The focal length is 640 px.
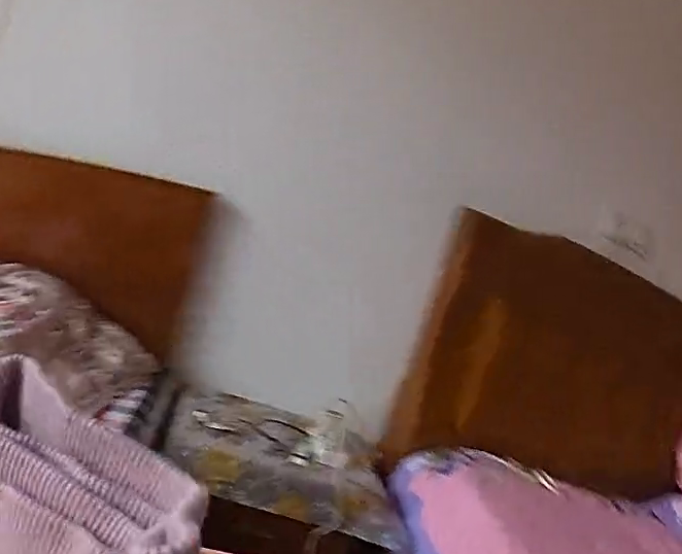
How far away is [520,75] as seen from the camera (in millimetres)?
1691

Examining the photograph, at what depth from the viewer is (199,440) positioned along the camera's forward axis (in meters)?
1.277

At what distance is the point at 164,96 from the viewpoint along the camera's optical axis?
1.528m

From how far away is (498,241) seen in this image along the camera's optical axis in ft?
5.373

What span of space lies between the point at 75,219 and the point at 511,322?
112.8 centimetres

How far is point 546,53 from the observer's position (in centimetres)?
169.8

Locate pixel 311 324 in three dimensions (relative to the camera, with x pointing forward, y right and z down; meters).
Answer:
(1.669, -0.077, 0.125)

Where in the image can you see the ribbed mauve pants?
[40, 506]

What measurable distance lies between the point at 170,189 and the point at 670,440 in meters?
1.592

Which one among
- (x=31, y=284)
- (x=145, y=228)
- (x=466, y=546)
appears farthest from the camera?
(x=145, y=228)

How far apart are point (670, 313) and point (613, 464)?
48.3 cm

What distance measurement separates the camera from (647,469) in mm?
1705

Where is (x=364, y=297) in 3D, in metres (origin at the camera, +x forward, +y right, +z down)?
(1.682, 0.061, 0.051)

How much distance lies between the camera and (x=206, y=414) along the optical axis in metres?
1.436

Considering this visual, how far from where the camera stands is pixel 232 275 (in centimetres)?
161.5

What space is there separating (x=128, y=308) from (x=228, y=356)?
0.954 feet

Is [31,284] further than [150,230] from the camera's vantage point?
No

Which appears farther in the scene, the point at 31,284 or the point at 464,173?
the point at 464,173
